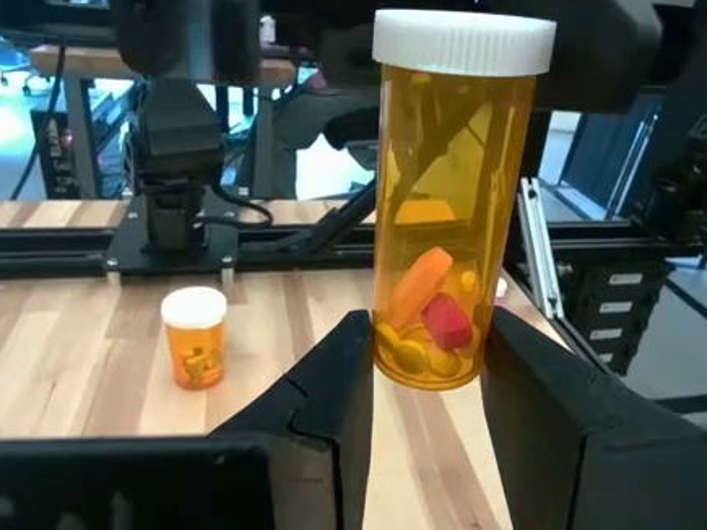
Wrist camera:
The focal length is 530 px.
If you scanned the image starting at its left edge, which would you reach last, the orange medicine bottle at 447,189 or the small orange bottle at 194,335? the orange medicine bottle
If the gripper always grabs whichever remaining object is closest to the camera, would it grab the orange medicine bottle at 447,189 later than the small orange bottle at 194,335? no
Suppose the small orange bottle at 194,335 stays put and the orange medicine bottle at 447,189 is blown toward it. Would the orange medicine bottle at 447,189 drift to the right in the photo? no
